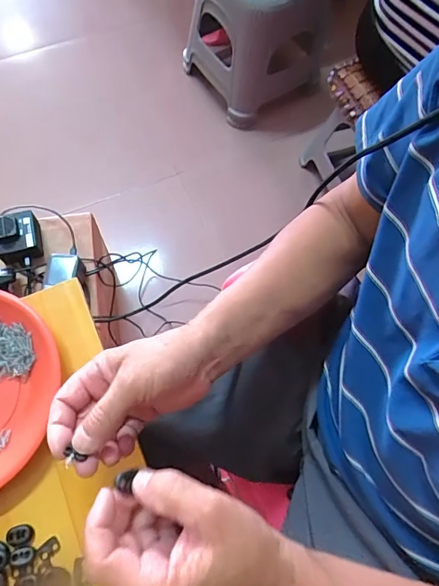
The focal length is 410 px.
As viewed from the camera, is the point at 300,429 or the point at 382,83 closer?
the point at 300,429

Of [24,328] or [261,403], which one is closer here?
[24,328]

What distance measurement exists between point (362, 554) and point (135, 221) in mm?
830

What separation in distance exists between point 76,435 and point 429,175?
1.022 feet

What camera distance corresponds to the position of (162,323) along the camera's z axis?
2.950 feet

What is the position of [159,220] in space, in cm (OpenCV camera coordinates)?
(-15.8, -19.1, 106.7)

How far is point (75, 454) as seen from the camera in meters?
0.301

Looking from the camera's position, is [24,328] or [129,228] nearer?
[24,328]

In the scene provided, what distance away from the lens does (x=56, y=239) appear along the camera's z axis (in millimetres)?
746

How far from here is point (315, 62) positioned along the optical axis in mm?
1103

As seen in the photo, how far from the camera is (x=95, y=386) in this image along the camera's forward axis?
32.9 centimetres

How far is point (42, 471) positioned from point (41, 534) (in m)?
0.049

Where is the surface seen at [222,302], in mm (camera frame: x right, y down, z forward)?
(2, 8, 355)

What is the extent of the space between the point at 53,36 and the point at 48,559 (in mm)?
2137

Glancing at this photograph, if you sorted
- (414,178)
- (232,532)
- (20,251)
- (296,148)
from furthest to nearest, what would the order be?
(296,148), (20,251), (414,178), (232,532)

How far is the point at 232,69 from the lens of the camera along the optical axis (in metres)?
0.991

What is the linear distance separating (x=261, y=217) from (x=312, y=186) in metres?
0.183

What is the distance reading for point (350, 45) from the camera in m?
1.380

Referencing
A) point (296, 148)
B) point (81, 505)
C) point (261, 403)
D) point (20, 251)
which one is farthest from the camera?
point (296, 148)

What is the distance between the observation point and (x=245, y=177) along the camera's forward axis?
1.114 m

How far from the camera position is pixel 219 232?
1152 mm

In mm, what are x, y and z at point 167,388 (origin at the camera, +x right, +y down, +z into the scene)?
(-39, 71, 315)

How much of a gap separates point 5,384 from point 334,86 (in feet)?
2.738
